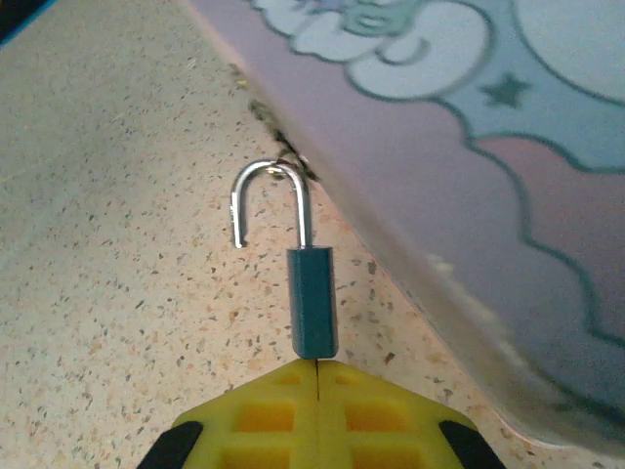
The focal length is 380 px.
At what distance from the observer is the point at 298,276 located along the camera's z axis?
0.085m

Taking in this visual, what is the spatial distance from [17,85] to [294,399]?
0.419 meters

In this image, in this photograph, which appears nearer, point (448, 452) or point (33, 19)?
point (448, 452)

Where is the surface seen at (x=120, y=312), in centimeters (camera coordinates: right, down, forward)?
(-8.0, 3.1, 15.8)

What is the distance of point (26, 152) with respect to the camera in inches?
10.57

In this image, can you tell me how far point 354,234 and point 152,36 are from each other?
25.2 cm

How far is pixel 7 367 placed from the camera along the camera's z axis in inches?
6.57

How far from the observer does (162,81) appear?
9.59 inches

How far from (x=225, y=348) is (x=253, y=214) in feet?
0.178

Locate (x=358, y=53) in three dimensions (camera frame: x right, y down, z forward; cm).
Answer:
(0.7, -3.0, 6.2)

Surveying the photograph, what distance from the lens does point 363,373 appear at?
8.2 centimetres

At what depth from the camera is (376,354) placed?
0.365 ft

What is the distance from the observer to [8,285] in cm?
19.7

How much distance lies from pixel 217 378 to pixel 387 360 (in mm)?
57

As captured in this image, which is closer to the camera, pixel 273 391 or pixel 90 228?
pixel 273 391

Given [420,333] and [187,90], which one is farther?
[187,90]

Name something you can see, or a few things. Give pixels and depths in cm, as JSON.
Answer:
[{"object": "padlock", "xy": [313, 303], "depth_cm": 8.5}, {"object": "table", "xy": [107, 254], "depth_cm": 17.9}]

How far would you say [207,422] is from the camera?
64 mm
